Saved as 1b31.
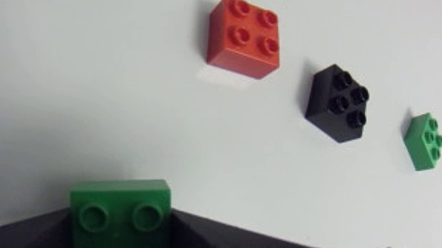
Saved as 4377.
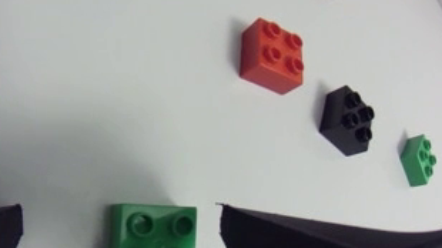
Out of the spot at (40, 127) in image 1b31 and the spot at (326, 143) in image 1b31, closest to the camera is the spot at (40, 127) in image 1b31.
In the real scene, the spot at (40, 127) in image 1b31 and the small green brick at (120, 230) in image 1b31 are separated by six centimetres, point to point.
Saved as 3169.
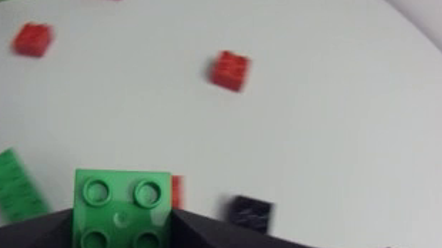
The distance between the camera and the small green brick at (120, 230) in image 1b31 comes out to nine centimetres.
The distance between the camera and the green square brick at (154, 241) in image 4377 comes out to eleven centimetres.
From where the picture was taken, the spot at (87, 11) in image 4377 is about fifteen centimetres away.
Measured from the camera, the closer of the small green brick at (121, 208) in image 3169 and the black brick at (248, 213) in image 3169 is the small green brick.
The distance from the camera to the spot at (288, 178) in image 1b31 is seventeen centimetres.
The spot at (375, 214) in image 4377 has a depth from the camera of twenty-two centimetres.
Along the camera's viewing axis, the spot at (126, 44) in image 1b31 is fourteen centimetres out.
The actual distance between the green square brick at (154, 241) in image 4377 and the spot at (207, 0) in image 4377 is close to fourteen centimetres.
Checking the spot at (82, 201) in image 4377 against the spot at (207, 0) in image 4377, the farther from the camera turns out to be the spot at (207, 0) in image 4377.
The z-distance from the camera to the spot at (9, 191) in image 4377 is eleven centimetres.
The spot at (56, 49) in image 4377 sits thirteen centimetres from the camera.
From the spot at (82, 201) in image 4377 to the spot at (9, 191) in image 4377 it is three centimetres.
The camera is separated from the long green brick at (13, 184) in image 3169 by nineteen centimetres.
